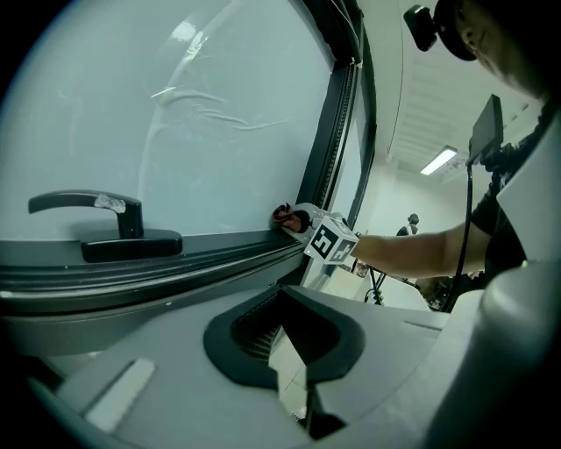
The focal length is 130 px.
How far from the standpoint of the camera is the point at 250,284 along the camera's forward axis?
9.78 inches

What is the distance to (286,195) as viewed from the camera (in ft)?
1.22

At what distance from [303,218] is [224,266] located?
0.731ft

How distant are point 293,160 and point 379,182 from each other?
10.171 ft

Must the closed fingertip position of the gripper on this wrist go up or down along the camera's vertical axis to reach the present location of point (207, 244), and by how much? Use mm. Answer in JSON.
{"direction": "up", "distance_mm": 21}

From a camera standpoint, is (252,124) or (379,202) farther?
(379,202)

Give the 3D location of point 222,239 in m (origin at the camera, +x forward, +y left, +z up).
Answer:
(0.220, 0.104, -0.029)

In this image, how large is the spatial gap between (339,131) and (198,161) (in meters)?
0.41

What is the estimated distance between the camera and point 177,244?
13.3 centimetres

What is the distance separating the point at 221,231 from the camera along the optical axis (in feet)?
0.80

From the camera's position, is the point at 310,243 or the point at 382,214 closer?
the point at 310,243

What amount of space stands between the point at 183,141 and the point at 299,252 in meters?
0.39

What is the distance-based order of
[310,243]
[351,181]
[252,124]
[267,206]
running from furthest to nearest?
[351,181], [267,206], [310,243], [252,124]

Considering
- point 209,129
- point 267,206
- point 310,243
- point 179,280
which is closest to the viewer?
point 179,280

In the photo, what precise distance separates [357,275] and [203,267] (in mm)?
3085

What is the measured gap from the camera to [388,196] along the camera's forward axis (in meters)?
2.44

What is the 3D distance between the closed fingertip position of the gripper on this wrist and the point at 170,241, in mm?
139

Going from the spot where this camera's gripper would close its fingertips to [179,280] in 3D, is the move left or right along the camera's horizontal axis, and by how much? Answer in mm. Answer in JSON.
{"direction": "left", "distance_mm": 126}

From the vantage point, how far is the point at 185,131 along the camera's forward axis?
0.14m

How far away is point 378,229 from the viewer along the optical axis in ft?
8.45

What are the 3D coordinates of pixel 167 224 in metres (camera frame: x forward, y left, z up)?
(0.160, 0.166, -0.001)

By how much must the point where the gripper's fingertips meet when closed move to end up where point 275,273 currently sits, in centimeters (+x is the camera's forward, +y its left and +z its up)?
(21.3, 2.2, -7.3)

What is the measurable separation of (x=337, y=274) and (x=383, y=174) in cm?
238.8

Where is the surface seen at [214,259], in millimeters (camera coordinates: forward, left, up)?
(169, 92, -50)

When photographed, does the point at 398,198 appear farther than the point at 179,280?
Yes

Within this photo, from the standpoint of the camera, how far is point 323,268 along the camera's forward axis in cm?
210.0

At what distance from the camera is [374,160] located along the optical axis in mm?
2447
